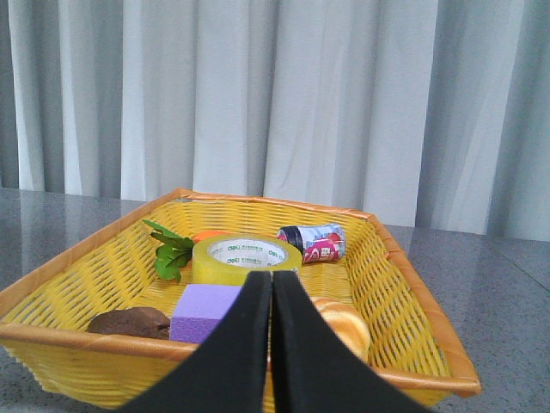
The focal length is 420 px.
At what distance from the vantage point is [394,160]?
2.394 feet

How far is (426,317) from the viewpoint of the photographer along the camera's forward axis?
0.990 feet

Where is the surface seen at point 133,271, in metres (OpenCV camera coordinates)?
(-0.134, 0.073, 0.412)

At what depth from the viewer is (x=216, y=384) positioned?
0.06 metres

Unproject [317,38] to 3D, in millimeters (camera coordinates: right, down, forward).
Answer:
(72, -253, 680)

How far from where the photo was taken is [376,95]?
2.322 ft

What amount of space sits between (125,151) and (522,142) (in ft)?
2.30

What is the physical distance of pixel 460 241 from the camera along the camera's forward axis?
0.70 metres

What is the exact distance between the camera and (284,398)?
0.07 m

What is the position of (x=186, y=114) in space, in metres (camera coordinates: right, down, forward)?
(-0.154, -0.146, 0.759)

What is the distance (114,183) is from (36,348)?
0.61m

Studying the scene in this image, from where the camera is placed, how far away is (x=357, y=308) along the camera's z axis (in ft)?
1.39

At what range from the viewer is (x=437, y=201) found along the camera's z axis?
762 mm

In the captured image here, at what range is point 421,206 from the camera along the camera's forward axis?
0.78m

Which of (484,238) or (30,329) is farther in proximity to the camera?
(484,238)

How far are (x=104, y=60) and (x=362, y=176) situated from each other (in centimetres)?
49.8

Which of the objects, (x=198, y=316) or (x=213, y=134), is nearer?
(x=198, y=316)

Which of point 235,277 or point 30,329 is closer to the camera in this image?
point 30,329

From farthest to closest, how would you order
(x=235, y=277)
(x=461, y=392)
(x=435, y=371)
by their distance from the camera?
(x=235, y=277), (x=435, y=371), (x=461, y=392)

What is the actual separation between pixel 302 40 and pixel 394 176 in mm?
277

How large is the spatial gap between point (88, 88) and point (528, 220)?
2.641 feet

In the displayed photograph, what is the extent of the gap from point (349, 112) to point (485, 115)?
21.8 centimetres

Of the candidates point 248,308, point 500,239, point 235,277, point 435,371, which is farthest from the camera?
point 500,239
